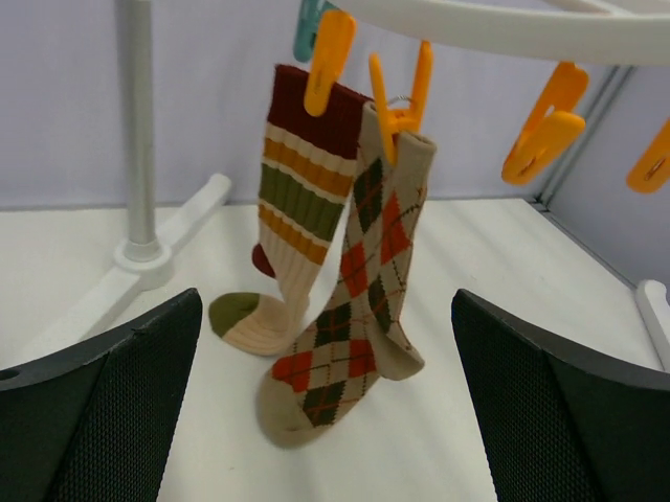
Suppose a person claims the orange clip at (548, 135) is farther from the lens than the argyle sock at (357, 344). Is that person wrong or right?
Wrong

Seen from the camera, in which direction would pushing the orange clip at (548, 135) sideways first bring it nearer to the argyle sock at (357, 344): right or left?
Left

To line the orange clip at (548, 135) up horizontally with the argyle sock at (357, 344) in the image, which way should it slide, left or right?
Left

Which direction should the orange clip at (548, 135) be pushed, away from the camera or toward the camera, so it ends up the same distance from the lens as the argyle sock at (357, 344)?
Away from the camera

